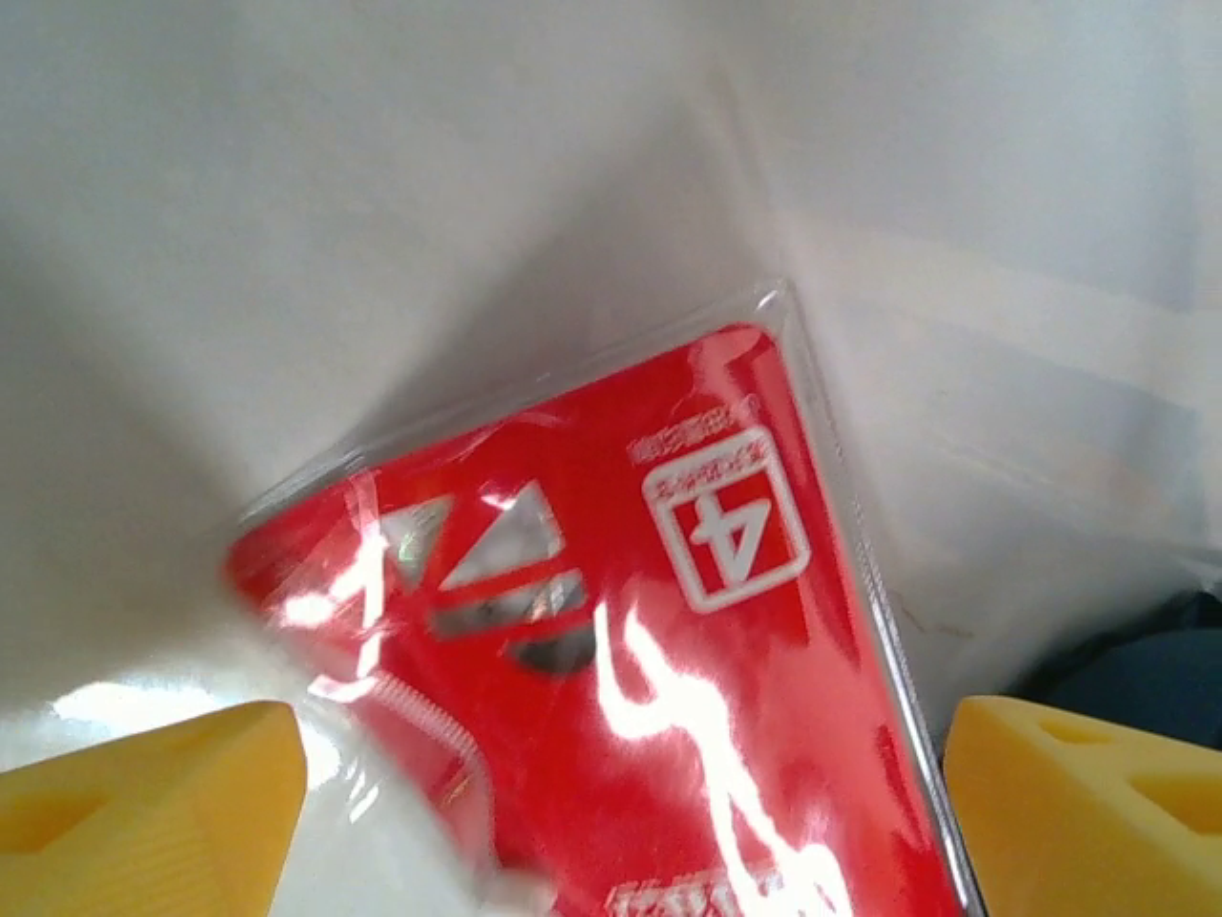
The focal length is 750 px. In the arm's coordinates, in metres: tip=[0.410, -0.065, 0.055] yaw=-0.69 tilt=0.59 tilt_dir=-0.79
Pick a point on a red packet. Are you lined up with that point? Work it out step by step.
Red packet: at (631, 631)
Spot straight below the gripper: (565, 667)
Error right in the picture: about 0.009 m
Error up in the picture: about 0.005 m
Picture right, in the arm's axes = (cos(yaw), sin(yaw)) = (cos(-0.69), sin(-0.69)) = (0.771, -0.637)
Picture up, in the arm's axes = (-sin(yaw), cos(yaw)) = (0.637, 0.771)
Move = error right * picture right + error up * picture up = 0.009 * (0.771, -0.637) + 0.005 * (0.637, 0.771) = (0.010, -0.002) m
Target = tip + move = (0.410, -0.065) + (0.010, -0.002) = (0.420, -0.067) m
Length of the move = sqrt(0.010^2 + (-0.002)^2) = 0.010 m
Lined up (within 0.02 m)? 0.010 < 0.02, so yes
